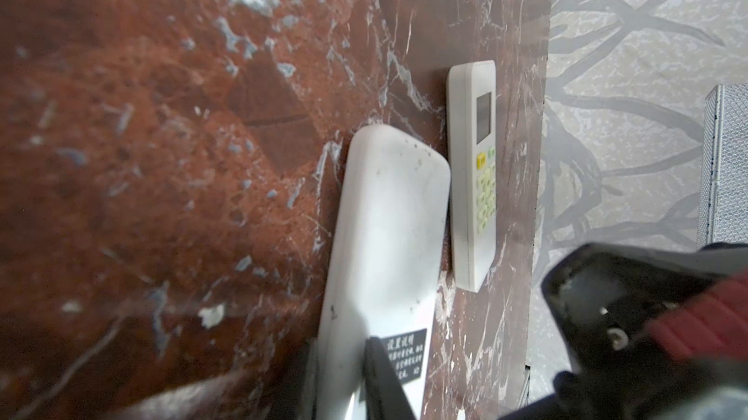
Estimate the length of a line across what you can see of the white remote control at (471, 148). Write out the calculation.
Real size ≈ 12.6 cm
Edges: (471, 63), (473, 291)
Size in pixels = √((473 - 471)² + (291 - 63)²) = 228 px
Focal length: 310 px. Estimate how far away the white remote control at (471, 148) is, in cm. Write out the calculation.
Depth = focal length · real size / size in pixels = 310 · 12.6 / 228 = 17.1 cm
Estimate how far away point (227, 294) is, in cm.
7.6
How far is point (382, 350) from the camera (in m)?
0.082
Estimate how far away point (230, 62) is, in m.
0.073
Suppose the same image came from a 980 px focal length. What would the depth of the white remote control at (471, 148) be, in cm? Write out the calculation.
Depth = focal length · real size / size in pixels = 980 · 12.6 / 228 = 54.2 cm
